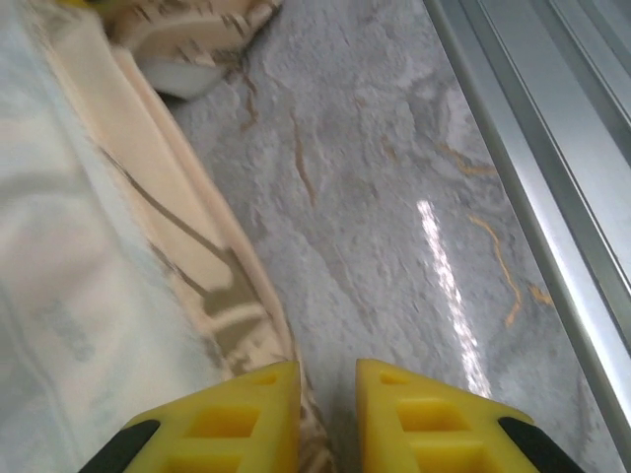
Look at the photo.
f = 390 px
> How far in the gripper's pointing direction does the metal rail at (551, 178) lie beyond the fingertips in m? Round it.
0.06 metres
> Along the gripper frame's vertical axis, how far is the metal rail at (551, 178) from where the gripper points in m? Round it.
up: 0.03 metres
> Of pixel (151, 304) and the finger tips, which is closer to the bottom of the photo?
the finger tips
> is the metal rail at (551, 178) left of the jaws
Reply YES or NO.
NO
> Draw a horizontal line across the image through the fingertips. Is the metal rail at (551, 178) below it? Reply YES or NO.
NO
